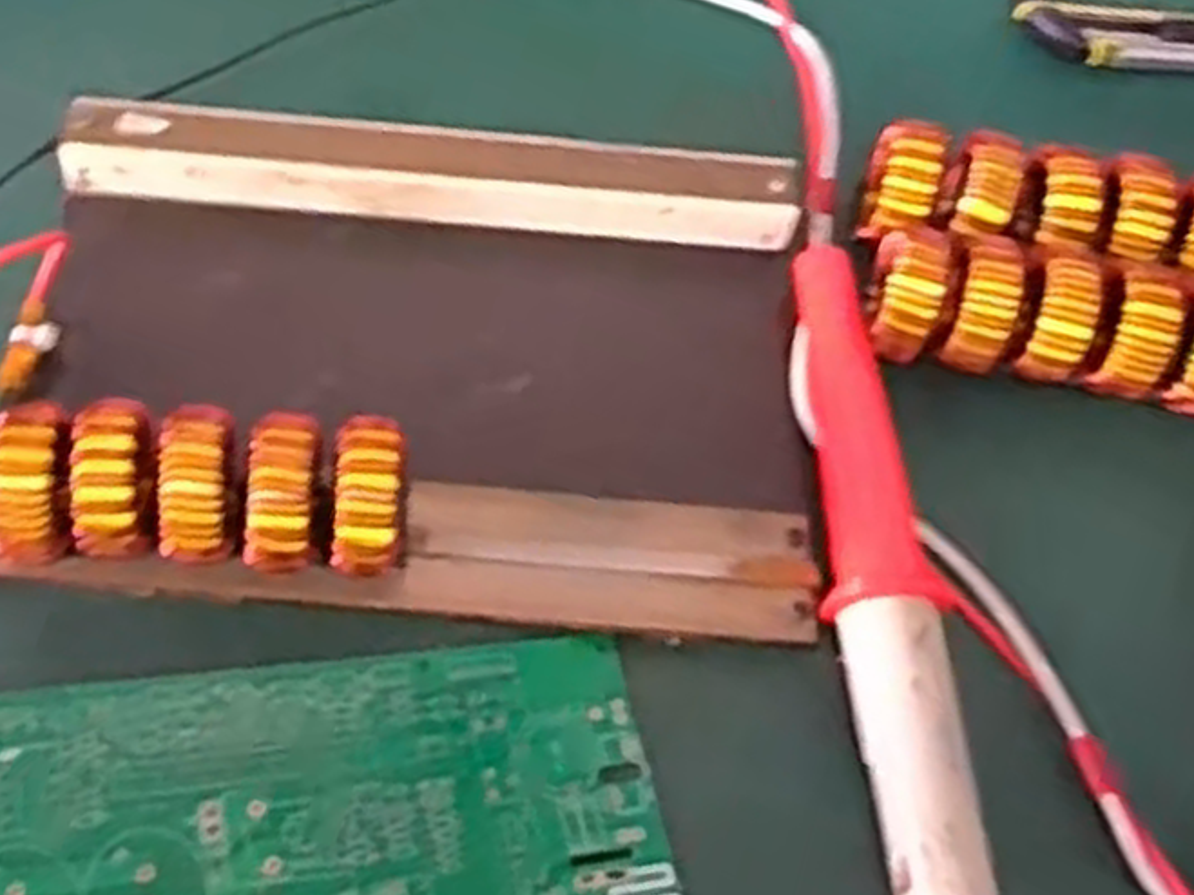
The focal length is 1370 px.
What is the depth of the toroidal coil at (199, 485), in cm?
46.3
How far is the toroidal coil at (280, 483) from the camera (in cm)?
46.3
